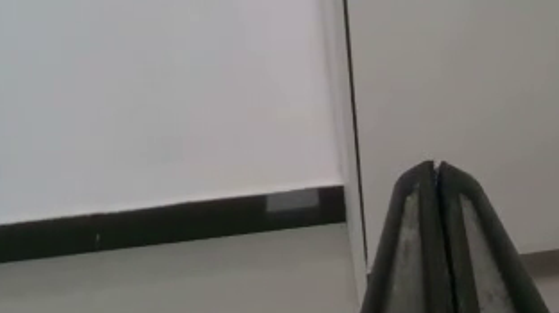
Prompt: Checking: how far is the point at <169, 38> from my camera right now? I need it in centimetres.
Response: 72.4 centimetres

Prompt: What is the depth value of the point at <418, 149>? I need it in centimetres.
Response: 52.3 centimetres

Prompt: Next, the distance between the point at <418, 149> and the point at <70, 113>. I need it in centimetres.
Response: 45.0 centimetres

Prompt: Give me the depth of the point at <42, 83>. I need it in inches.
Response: 29.7 inches

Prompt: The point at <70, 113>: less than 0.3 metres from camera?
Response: no

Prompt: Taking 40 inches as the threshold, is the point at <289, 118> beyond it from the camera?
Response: no

